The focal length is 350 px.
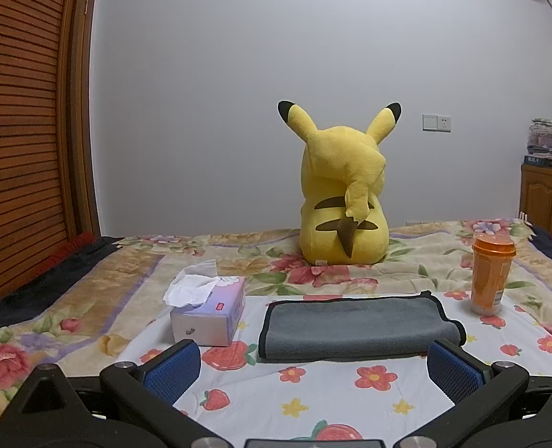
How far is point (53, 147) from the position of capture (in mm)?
842

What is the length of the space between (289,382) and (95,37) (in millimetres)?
2209

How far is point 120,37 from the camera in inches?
68.19

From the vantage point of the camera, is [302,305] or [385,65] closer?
[302,305]

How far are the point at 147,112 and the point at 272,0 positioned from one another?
914 millimetres

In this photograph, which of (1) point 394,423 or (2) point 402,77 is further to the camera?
(2) point 402,77

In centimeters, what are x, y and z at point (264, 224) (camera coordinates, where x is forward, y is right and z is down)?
(193.4, -6.1, 0.2)

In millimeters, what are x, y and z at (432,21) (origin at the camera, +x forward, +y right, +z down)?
(1630, 842, -1192)

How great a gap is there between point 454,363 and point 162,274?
821 mm

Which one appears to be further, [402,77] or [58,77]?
[402,77]

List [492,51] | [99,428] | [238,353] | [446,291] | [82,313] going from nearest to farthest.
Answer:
1. [99,428]
2. [238,353]
3. [82,313]
4. [446,291]
5. [492,51]

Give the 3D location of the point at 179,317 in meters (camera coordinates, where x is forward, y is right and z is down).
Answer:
(0.498, -0.146, 0.135)

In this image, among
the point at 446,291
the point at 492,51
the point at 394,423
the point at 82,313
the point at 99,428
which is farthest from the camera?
the point at 492,51

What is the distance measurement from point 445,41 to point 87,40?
81.32 inches

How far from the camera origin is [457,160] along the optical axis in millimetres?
1793

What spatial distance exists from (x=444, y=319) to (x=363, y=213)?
36.7 cm

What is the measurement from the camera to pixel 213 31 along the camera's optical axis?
5.630 ft

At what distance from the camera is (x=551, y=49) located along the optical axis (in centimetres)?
154.4

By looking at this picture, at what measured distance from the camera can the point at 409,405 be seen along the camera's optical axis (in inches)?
13.55

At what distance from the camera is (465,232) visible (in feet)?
3.519

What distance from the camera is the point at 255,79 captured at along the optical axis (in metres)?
1.769

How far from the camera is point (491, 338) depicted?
18.05 inches

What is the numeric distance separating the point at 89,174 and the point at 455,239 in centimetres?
188.0
